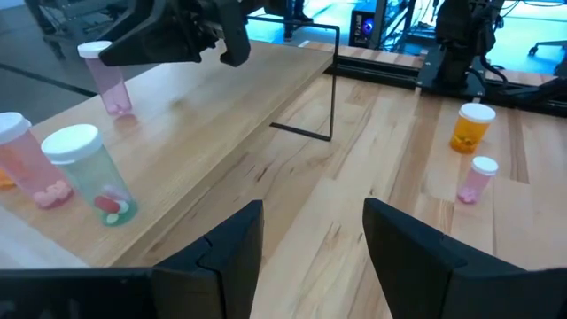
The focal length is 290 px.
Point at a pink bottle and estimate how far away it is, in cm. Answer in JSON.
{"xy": [107, 74], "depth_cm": 25.3}
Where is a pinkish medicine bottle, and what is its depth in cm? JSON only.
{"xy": [40, 180], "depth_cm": 18.4}
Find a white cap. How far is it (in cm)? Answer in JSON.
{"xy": [73, 143], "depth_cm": 14.6}
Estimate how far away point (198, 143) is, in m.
0.244
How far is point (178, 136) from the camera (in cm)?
25.3
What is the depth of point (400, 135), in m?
0.488
